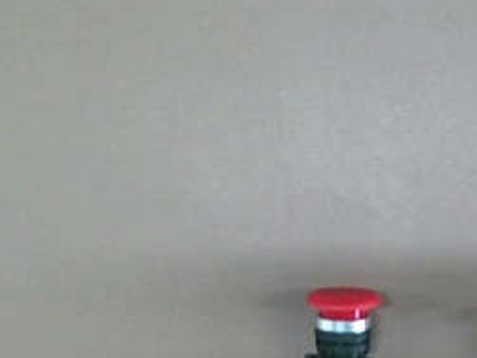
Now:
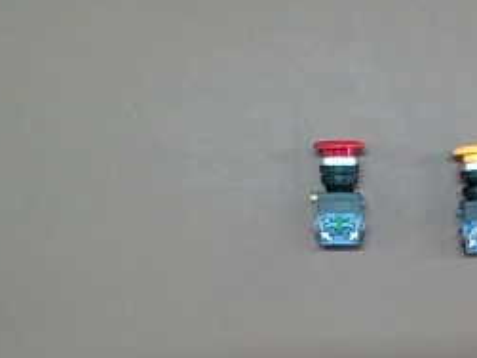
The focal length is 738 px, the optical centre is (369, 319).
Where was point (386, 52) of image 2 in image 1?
[418, 161]
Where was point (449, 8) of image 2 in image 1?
out of view
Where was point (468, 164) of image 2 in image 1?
out of view
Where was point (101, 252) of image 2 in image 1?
out of view
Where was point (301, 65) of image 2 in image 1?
[293, 176]
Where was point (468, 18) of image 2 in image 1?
out of view
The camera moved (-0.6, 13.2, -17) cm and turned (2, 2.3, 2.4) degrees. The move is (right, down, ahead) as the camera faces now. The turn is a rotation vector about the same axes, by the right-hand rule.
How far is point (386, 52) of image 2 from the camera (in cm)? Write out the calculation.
In image 1: (418, 161)
Lens distortion: small
Without the rotation = (418, 161) rotated by (-2, -2.3, -2.4) degrees = (382, 187)
Shift in y = 187 - 52 = 135 px
Pixels from centre = 187 - 319 = -132 px
Depth = (focal length · move down - pixels from centre · move ahead) / shift = (738 · 13.2 - (-132) · (-17)) / 135 = (9741.6 - 2244) / 135 = 7497.6 / 135 = 55.5 cm
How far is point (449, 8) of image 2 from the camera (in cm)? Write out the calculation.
In image 1: out of view, so can't triangulate
Estimated depth ≈ 55.2 cm
